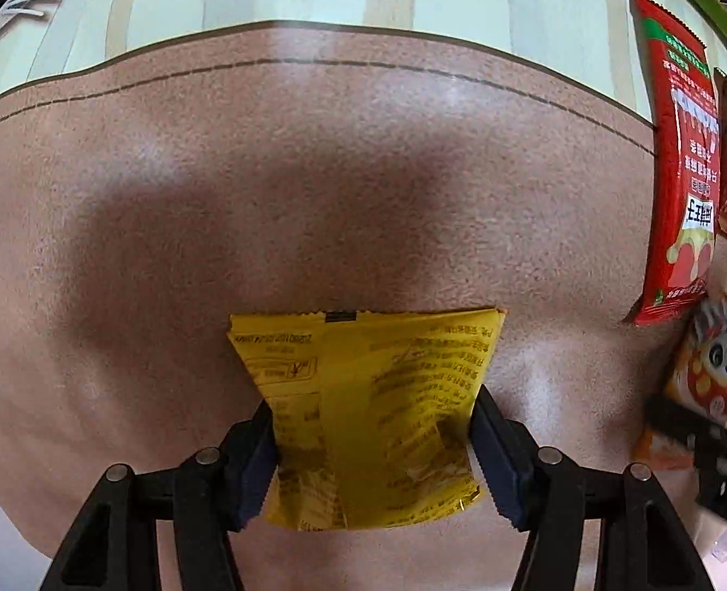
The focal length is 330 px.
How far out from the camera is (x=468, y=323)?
0.09m

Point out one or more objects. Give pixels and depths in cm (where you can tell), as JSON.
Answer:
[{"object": "yellow packet", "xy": [367, 415], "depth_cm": 9.3}, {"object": "brown table", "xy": [318, 177]}, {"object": "orange panda packet", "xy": [708, 361]}, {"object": "long red packet", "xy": [682, 161]}]

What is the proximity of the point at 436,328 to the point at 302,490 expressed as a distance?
6.7 centimetres

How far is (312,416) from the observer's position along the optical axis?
0.09 metres

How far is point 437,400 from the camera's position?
0.309 feet

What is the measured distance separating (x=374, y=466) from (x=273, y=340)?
0.05 meters

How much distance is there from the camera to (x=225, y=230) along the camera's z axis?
94 millimetres

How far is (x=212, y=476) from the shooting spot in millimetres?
61

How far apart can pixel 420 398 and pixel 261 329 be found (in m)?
0.05

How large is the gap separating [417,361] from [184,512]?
7.1 centimetres

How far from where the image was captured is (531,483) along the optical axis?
2.36 inches

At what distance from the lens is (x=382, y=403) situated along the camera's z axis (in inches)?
3.65

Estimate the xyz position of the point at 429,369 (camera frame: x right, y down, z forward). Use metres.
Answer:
(0.019, 0.021, 0.093)

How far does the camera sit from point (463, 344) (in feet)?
0.30

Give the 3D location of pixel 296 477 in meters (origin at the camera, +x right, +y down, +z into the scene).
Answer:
(-0.022, 0.058, 0.093)
